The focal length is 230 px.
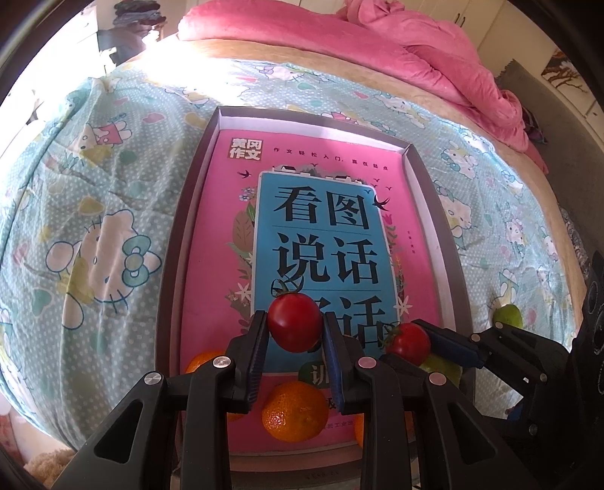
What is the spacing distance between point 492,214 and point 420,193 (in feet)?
0.69

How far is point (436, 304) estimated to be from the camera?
18.2 cm

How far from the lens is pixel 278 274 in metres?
0.16

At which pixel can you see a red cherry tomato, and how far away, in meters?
(295, 327), 0.107 meters

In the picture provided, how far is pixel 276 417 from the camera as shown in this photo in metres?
0.10

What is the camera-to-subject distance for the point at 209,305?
0.14 m

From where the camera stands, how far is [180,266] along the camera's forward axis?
142 millimetres

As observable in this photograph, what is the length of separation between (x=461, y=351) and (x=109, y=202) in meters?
0.30

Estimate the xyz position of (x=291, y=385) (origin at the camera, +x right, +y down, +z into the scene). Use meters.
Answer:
(-0.004, 0.072, 0.117)

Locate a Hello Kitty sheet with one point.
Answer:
[94, 225]

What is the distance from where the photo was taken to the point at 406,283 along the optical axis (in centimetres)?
18.3

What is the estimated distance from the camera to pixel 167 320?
0.12 meters

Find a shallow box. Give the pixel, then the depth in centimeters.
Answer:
(170, 264), 12.8 centimeters

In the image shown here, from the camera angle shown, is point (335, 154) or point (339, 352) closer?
point (339, 352)

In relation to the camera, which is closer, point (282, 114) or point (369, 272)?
point (369, 272)

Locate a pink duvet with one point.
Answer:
[415, 49]

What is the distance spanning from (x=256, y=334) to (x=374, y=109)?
15.45 inches

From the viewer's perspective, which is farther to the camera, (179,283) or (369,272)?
(369,272)

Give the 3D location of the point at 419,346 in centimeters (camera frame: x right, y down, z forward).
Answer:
(7.2, 5.2, 11.7)

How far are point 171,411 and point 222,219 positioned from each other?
139 millimetres

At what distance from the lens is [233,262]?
159 mm
